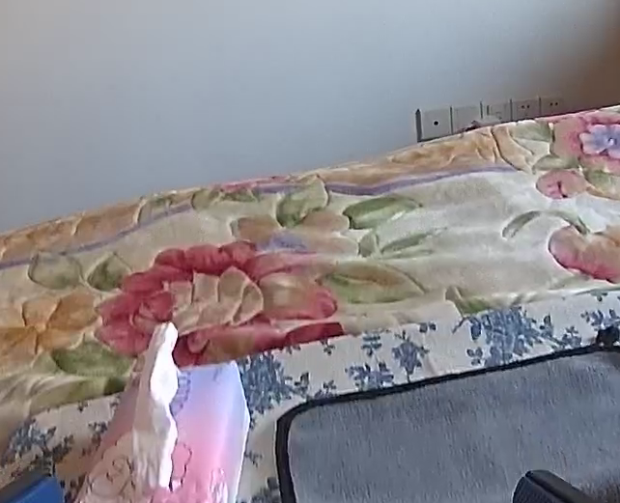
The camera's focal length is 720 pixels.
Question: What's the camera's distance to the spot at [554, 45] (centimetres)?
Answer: Roughly 174.8 cm.

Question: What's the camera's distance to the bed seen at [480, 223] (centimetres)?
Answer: Roughly 85.3 cm.

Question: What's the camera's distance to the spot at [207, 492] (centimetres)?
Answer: Roughly 41.0 cm.

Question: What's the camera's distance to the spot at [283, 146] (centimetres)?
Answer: Roughly 176.7 cm.

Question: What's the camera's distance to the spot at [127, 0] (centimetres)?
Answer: Roughly 155.8 cm.

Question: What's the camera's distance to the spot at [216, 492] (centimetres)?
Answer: Roughly 42.1 cm.

